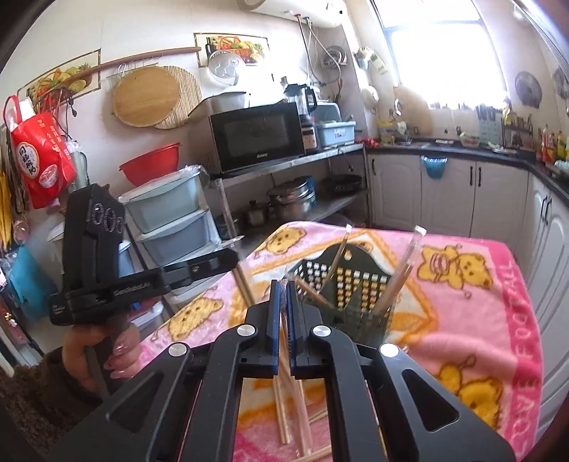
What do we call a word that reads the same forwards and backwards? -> A word that reads the same both ways is called a palindrome.
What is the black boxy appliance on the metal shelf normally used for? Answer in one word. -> Heating
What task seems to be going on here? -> The gripper seems to be handling wooden utensils in or around a dark perforated basket.
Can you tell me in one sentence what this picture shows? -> It shows a hand-held gripper in a kitchen, over a pink cloth with a bear pattern, with a dark basket holding wooden utensils and shelves and cabinets behind.
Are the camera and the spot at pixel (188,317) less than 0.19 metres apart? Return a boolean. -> False
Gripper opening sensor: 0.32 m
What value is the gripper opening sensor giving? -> It reads 0.32 m.
